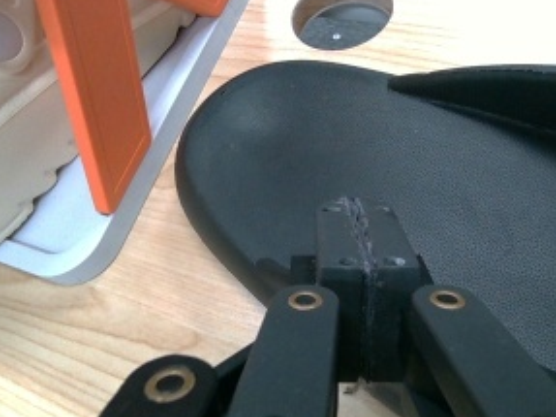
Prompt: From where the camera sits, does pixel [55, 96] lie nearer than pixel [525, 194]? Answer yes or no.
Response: no

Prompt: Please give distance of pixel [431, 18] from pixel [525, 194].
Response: ~10 cm

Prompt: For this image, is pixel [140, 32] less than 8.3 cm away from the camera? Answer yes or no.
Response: no

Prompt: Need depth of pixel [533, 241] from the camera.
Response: Its depth is about 11 cm.

